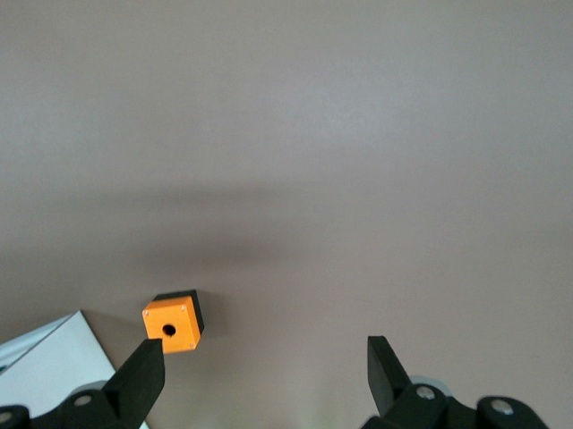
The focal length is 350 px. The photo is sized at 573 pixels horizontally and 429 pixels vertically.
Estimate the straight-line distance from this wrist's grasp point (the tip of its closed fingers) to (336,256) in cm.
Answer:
43.2

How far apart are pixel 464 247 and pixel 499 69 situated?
28.3cm

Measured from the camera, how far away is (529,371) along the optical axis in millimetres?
628

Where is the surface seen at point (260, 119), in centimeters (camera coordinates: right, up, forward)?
(-4.3, 15.1, 54.0)

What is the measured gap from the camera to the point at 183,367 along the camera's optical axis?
0.635m

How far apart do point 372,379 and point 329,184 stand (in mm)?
437

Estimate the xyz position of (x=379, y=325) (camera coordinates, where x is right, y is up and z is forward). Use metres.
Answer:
(0.160, -0.195, 0.613)

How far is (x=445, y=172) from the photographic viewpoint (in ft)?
1.817

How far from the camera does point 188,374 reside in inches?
25.11

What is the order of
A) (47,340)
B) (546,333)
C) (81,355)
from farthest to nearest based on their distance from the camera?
(546,333), (81,355), (47,340)

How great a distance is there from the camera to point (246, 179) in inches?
22.05

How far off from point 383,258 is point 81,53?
0.578 m

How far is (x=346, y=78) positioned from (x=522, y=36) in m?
0.265

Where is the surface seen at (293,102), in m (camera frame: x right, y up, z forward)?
(0.007, 0.176, 0.534)

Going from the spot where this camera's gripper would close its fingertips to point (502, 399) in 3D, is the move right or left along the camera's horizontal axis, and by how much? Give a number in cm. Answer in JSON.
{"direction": "right", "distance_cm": 7.3}

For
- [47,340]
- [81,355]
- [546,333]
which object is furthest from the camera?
[546,333]

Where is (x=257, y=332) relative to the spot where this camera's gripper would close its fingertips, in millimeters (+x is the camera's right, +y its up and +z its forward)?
(-45, -148, 454)

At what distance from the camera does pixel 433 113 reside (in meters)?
0.535

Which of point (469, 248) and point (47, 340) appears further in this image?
point (469, 248)

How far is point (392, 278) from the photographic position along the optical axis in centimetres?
59.4

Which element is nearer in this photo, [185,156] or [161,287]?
[185,156]

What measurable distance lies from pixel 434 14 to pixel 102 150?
550mm

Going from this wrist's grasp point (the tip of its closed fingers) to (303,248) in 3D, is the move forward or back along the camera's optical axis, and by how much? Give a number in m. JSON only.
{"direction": "forward", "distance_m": 0.420}

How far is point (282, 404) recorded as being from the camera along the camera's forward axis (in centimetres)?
65.0

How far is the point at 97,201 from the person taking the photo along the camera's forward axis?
57.0 centimetres

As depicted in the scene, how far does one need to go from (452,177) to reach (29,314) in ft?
2.516

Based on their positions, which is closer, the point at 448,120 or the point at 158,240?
the point at 448,120
